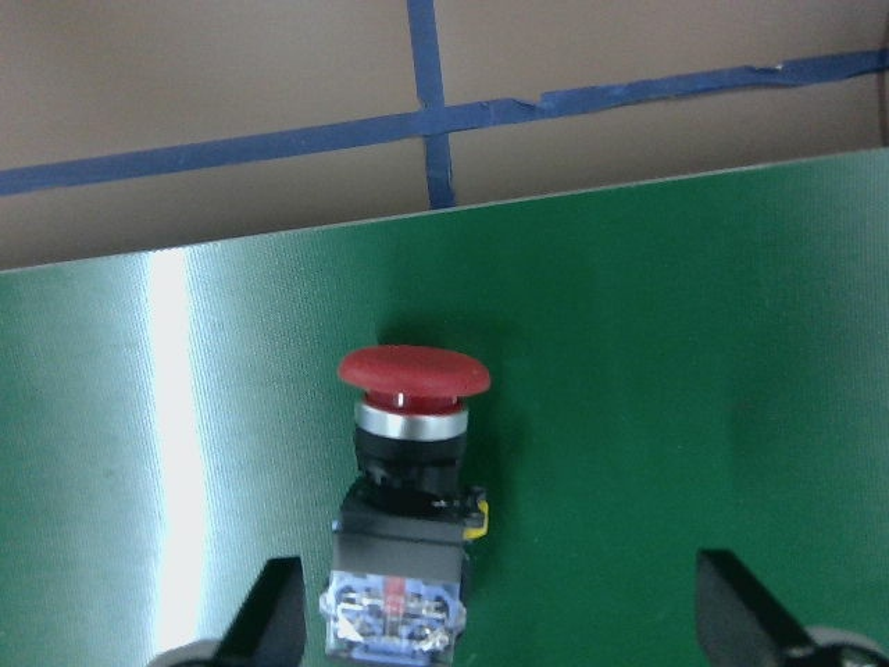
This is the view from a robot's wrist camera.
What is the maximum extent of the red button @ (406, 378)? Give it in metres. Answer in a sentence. At its longest, the red button @ (406, 378) measures roughly 0.040 metres.
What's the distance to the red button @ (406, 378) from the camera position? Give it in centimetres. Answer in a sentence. The z-distance from the camera to the red button @ (406, 378) is 16.1 centimetres.
